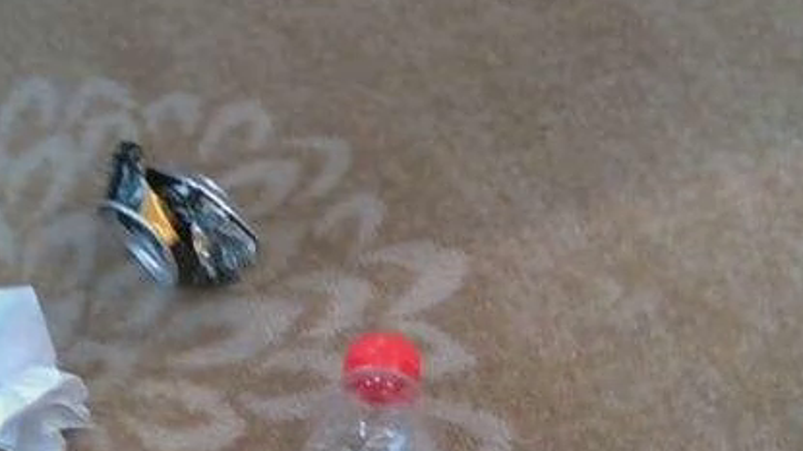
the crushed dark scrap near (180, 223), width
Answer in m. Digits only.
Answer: 0.072
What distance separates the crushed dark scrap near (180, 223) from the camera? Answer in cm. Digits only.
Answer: 33.9
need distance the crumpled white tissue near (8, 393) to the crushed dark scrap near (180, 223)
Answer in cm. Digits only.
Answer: 10.2
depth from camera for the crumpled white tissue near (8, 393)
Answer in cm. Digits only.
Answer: 29.8
